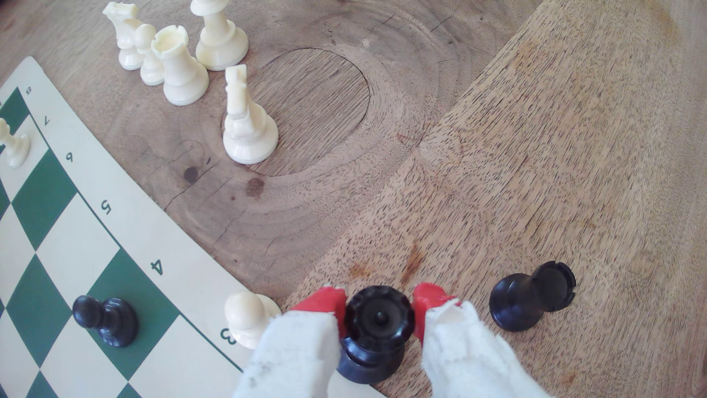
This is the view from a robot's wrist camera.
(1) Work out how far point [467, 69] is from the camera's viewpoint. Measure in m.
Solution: 0.192 m
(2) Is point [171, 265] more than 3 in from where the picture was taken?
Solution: Yes
